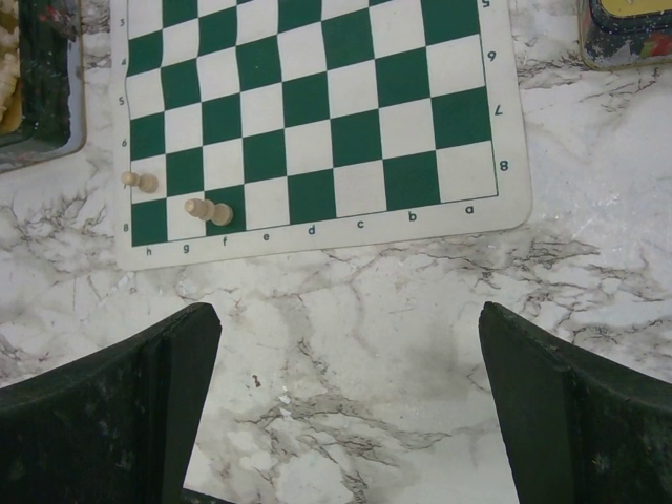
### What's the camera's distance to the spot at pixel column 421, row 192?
Its depth is about 30.5cm.

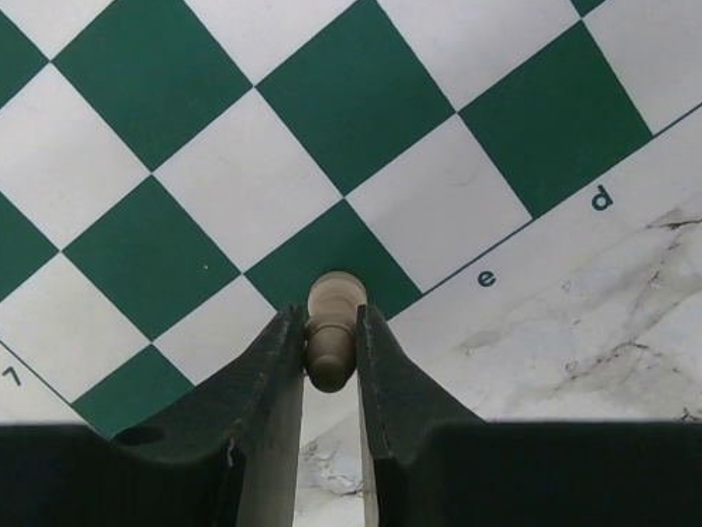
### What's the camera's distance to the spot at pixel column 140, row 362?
Its depth is about 18.9cm.

